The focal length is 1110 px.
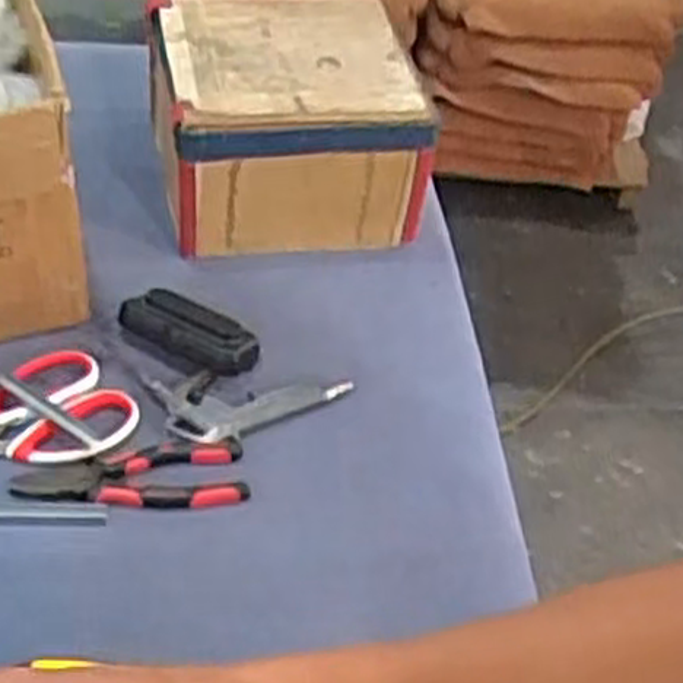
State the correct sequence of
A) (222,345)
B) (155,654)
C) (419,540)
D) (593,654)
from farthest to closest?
(222,345) → (419,540) → (155,654) → (593,654)

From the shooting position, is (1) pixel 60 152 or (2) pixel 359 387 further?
(2) pixel 359 387

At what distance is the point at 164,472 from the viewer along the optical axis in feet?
2.475

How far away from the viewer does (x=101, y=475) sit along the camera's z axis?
74.4cm

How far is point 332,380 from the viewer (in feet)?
2.763

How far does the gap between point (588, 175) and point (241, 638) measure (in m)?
1.712

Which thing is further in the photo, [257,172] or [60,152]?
[257,172]

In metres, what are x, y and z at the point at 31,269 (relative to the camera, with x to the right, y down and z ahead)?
(-0.225, -0.051, 0.806)

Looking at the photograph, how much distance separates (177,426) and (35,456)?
0.100 m

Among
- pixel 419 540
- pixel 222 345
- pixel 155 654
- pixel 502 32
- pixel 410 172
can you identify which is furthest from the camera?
pixel 502 32

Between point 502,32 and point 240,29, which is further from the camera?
point 502,32

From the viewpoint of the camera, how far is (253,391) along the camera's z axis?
0.818m

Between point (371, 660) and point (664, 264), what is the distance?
2006 mm

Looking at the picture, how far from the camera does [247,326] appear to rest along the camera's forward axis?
85.4 cm

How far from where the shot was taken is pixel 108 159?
1024mm

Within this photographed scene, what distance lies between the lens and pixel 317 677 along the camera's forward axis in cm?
34.3

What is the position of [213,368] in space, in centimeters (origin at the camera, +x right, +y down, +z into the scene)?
(-9.5, 2.1, 82.5)

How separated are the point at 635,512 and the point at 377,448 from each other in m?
1.077

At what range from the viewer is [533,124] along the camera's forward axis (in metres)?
2.075

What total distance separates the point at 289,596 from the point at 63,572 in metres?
0.144

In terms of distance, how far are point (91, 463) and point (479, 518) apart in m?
0.271

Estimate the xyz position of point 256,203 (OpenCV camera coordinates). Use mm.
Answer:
(-70, -110, 911)

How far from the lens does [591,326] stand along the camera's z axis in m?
2.090
